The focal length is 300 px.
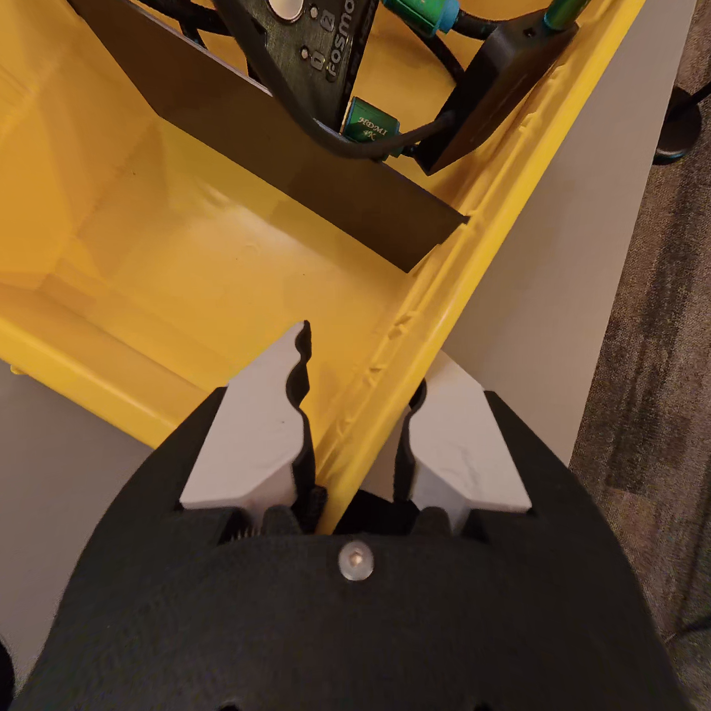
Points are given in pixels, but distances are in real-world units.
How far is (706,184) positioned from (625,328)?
539 millimetres

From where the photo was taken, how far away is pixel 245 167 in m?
0.181

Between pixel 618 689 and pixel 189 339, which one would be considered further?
pixel 189 339

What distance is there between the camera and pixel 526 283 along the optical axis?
19.5cm

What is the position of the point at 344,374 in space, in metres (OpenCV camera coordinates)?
(-0.006, 0.012, 0.183)

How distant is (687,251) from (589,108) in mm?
1159

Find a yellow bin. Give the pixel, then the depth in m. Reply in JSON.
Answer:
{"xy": [192, 250], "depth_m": 0.182}

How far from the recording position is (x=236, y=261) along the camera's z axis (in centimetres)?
18.2

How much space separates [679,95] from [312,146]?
4.796 feet

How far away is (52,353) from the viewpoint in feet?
0.440

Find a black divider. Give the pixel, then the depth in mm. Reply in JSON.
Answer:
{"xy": [288, 161], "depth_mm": 148}

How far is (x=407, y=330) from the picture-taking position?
11.4 cm

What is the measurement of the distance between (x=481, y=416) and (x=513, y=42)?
0.430 feet

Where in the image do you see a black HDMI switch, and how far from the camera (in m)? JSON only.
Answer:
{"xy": [307, 50], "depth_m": 0.128}

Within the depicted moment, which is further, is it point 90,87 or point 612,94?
point 612,94

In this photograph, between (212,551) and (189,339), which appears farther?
(189,339)

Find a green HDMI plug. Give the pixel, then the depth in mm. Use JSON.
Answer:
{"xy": [369, 125], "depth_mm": 151}

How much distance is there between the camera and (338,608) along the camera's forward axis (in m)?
0.044

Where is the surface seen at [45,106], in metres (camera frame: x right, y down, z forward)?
(-0.143, -0.115, 0.138)

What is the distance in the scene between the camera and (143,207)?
18.1 centimetres

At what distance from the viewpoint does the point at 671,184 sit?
94.2cm
